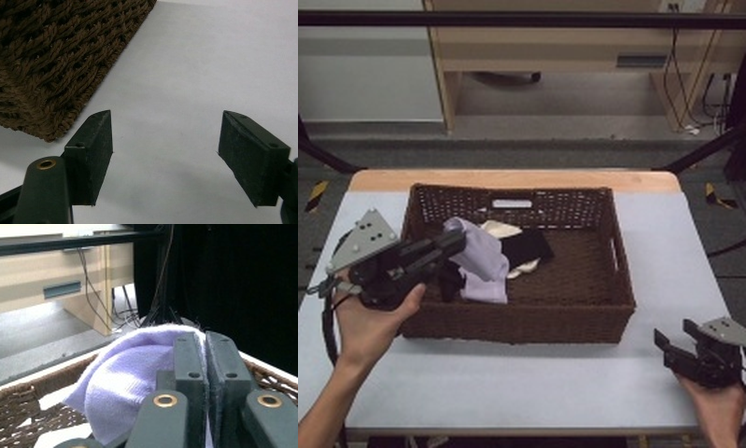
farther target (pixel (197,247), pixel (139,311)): pixel (139,311)
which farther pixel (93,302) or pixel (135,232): pixel (93,302)
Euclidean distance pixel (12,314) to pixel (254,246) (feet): 6
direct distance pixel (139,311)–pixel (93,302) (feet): 1
